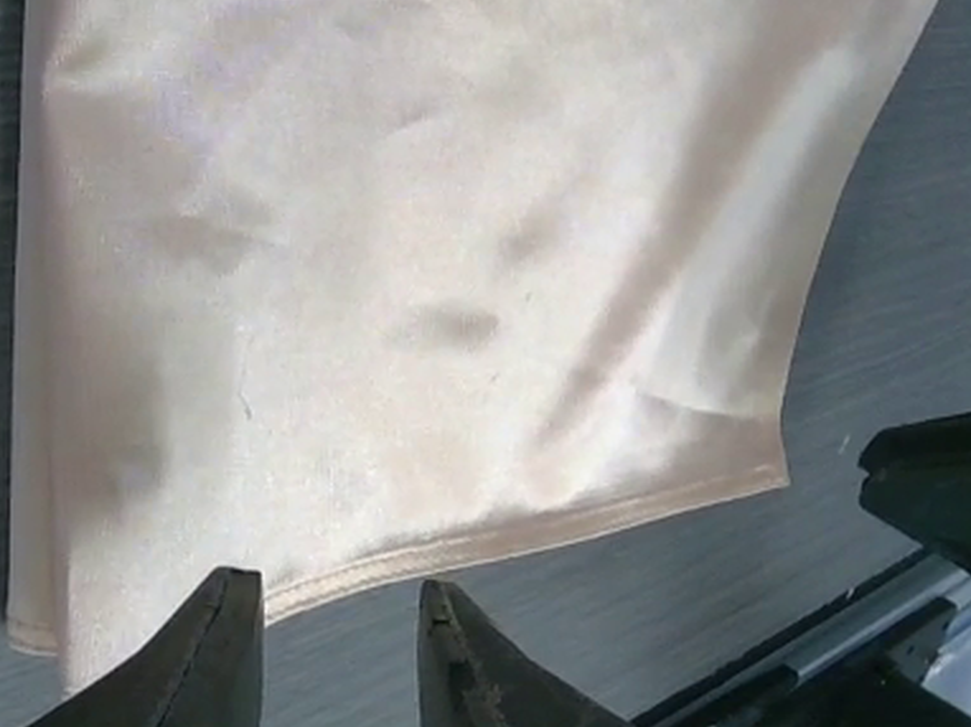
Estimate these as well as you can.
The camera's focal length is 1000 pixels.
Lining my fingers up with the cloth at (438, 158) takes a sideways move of 2cm to the right.
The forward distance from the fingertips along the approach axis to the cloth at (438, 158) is 9cm.
